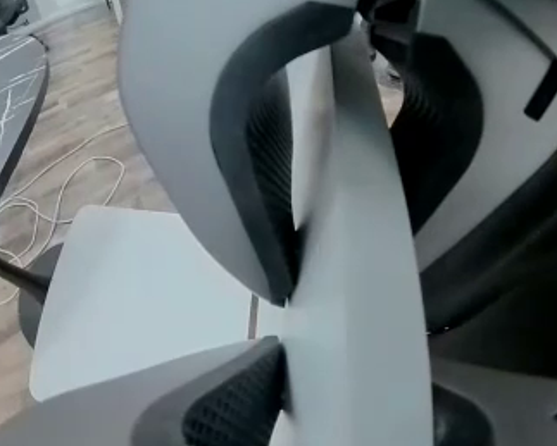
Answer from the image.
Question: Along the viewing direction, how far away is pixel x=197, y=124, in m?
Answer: ~0.089 meters

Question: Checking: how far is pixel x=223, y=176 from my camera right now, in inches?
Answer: ~3.6 inches

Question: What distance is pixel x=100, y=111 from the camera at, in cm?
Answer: ~119.8 centimeters

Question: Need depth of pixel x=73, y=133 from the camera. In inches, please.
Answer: ~43.8 inches

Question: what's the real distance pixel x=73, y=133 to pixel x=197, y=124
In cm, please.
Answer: ~149.9 centimeters

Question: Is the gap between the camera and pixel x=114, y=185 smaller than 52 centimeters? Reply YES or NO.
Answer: NO

